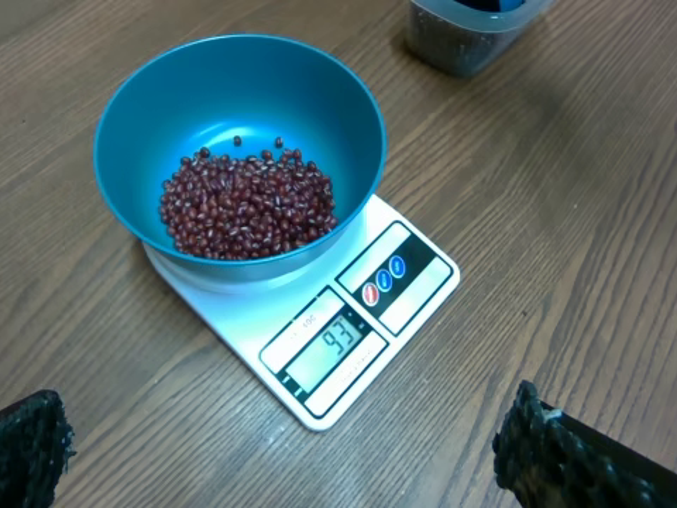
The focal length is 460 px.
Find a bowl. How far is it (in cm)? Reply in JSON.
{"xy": [254, 86], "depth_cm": 32.5}
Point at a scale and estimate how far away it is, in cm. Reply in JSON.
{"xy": [316, 325], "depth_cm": 29.7}
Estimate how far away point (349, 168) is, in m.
0.308
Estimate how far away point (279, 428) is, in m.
0.286
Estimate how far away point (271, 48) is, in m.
0.303
